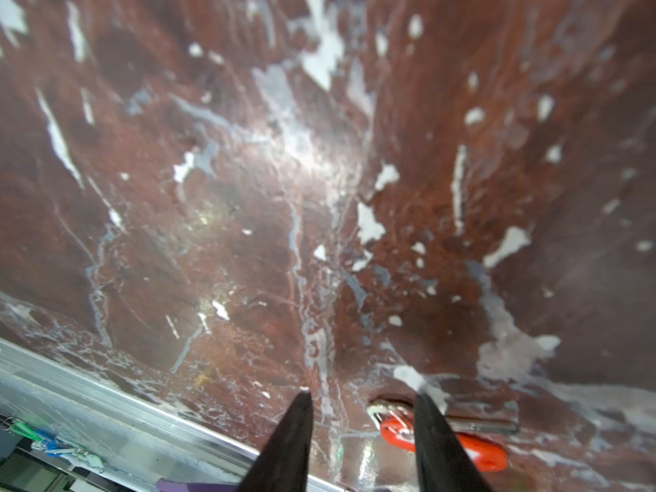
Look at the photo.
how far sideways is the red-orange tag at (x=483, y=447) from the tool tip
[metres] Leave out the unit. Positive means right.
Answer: 0.047
